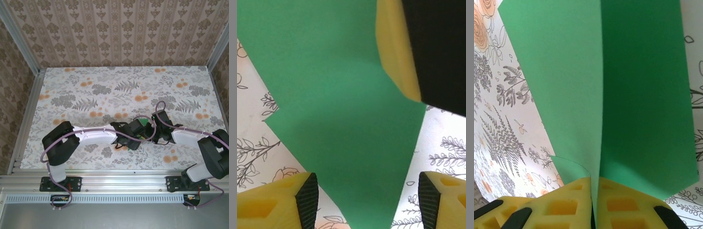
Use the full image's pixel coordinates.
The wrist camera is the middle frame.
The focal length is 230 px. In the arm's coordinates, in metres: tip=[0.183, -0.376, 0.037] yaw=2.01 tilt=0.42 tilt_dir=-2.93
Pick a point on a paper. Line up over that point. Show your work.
Paper: at (344, 103)
Where the gripper would land: (363, 164)
Error right in the picture ~ -0.009 m
Error up in the picture ~ 0.031 m
Picture right, in the arm's axes = (cos(yaw), sin(yaw)) = (cos(2.01), sin(2.01)) = (-0.425, 0.905)
Picture up, in the arm's axes = (-sin(yaw), cos(yaw)) = (-0.905, -0.425)
Move = error right * picture right + error up * picture up = -0.009 * (-0.425, 0.905) + 0.031 * (-0.905, -0.425) = (-0.024, -0.021) m
Target = tip + move = (0.183, -0.376) + (-0.024, -0.021) = (0.159, -0.397) m
Length of the move = sqrt((-0.024)**2 + (-0.021)**2) = 0.032 m
Lined up already (within 0.02 m)? 0.032 >= 0.02, so no
